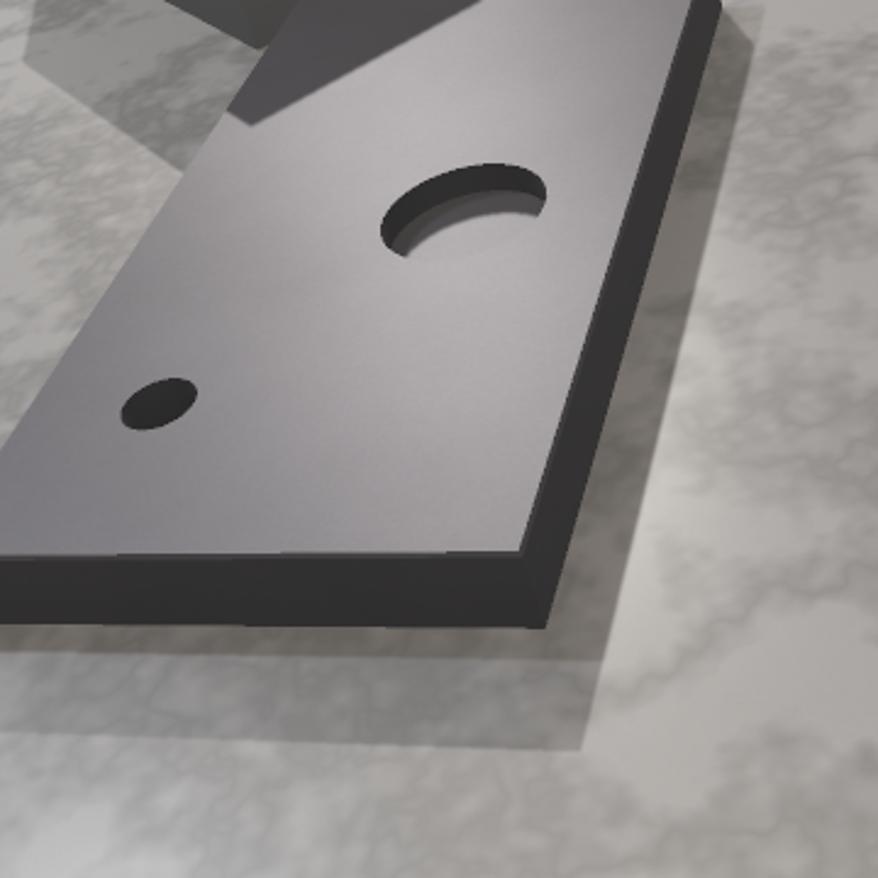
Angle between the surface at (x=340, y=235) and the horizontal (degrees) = 0
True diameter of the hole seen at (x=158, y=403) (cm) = 1
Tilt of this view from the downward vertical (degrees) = 53
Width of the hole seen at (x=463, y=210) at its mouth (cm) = 3
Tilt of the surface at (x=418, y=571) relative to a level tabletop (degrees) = 90
